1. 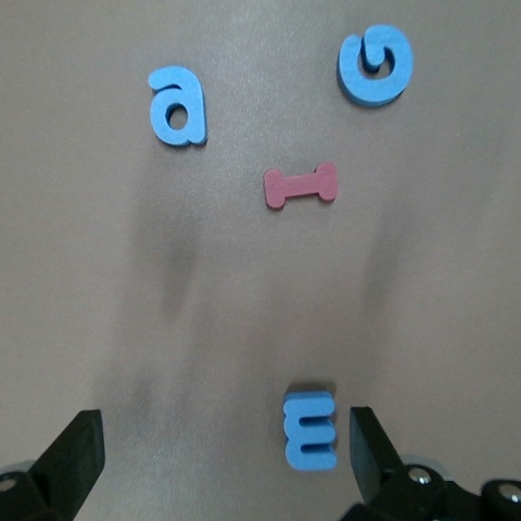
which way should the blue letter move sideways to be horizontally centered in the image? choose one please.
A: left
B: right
B
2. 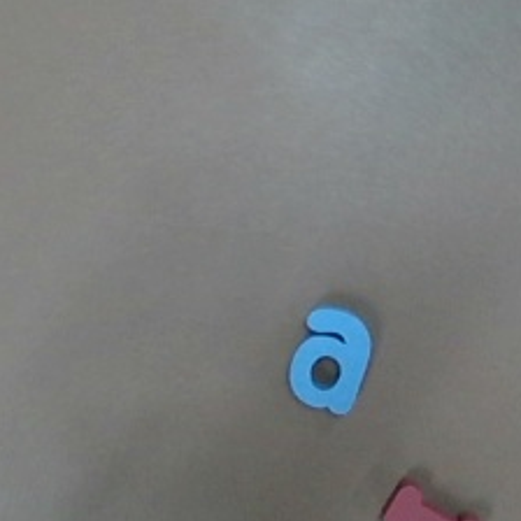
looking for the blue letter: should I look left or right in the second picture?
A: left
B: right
B
